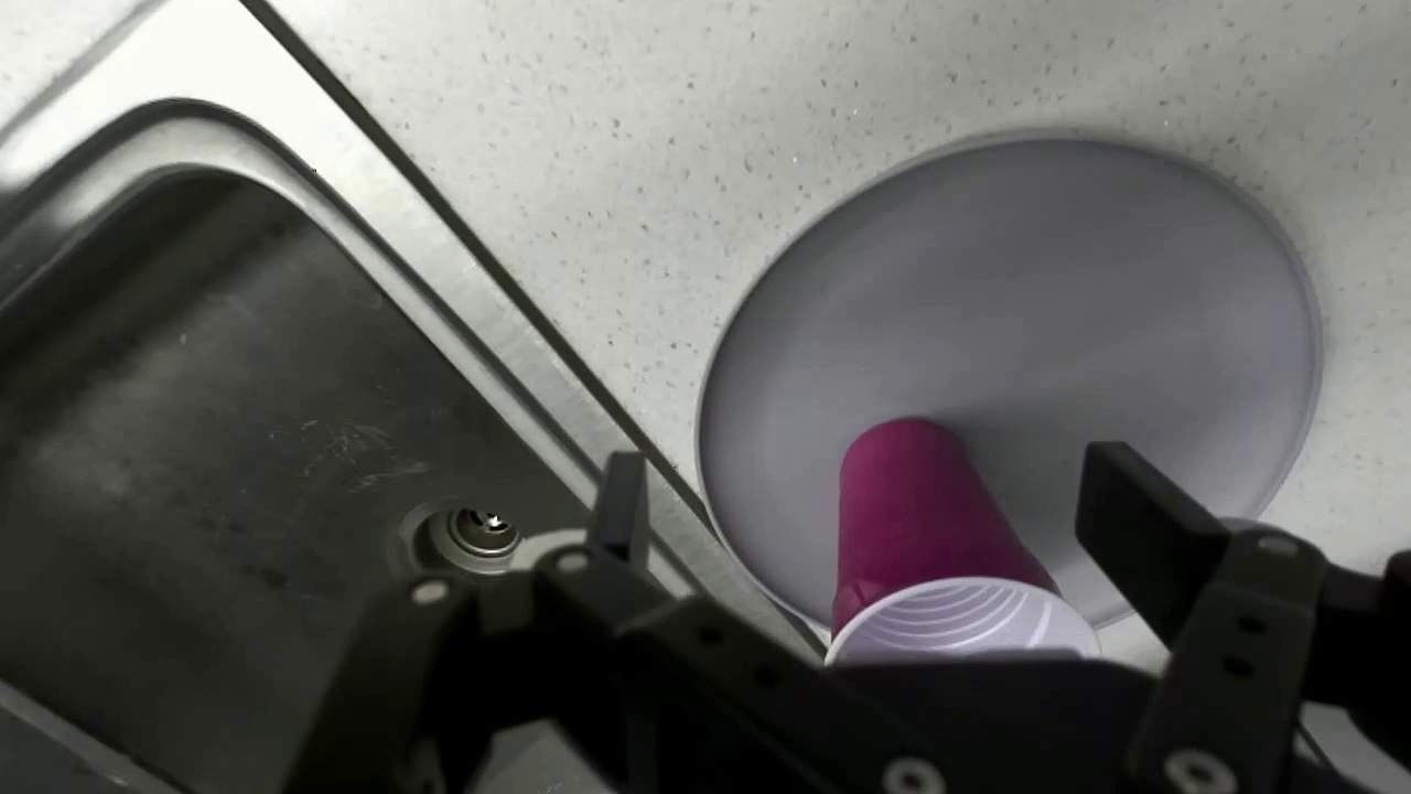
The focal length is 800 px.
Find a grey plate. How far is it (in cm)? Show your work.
Location: (1045, 296)
Edges: (707, 382), (1318, 382)
Apparent size = 1318 − 707 = 611 px
True size ≈ 26.2 cm
Distance = focal length × true size / apparent size = 800 × 26.2 / 611 = 34.3 cm
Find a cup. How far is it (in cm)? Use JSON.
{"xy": [918, 538], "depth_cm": 28.0}
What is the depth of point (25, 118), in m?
0.303
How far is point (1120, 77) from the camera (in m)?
0.295
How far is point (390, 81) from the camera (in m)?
0.297
